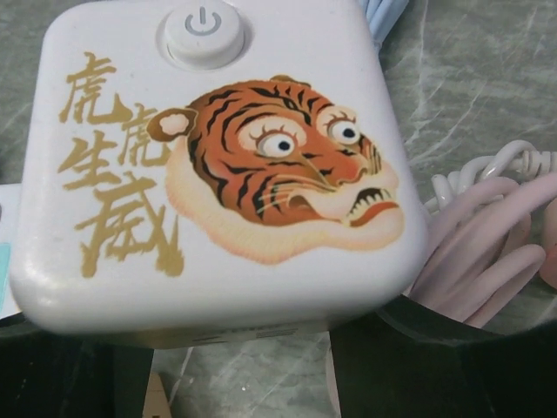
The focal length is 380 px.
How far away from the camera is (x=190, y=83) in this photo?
0.250 feet

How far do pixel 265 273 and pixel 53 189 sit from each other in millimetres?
41

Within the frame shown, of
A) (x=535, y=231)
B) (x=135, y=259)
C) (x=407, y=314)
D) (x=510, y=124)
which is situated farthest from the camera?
(x=510, y=124)

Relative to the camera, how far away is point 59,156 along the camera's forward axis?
6.8 centimetres

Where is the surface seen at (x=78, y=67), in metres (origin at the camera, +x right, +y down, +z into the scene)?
(-0.042, -0.030, 0.076)

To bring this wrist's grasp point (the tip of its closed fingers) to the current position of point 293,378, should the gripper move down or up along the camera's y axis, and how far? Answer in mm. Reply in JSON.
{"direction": "down", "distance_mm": 84}

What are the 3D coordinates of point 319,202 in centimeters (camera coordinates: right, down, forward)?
(0.7, -0.1, 6.8)

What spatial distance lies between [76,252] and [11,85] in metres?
0.413

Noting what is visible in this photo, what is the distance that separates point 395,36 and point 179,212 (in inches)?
10.26

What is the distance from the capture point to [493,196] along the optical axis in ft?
0.540

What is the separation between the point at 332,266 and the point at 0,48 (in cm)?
48.7

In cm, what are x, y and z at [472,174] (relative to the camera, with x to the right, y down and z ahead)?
(10.9, -1.9, 21.8)

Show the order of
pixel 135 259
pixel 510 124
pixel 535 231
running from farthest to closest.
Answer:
pixel 510 124 → pixel 535 231 → pixel 135 259

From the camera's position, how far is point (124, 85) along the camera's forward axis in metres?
0.075

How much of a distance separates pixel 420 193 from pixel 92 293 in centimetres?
21.2

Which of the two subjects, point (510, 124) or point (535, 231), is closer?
point (535, 231)

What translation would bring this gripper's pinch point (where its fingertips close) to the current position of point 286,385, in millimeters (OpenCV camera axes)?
(18, 89, 80)

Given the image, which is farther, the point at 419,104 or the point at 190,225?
the point at 419,104

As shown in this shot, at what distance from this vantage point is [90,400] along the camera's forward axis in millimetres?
79

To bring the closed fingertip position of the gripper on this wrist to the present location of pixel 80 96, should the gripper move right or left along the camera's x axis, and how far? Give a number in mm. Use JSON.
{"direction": "left", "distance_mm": 27}

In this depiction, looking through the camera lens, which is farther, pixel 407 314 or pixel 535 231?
pixel 535 231

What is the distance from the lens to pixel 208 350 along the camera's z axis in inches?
9.68

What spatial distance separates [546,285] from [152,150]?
22.4 centimetres

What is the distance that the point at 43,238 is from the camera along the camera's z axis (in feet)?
0.202

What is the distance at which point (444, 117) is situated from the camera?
9.71 inches

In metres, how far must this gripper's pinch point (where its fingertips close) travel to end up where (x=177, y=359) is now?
0.141

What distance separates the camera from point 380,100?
7.9 centimetres
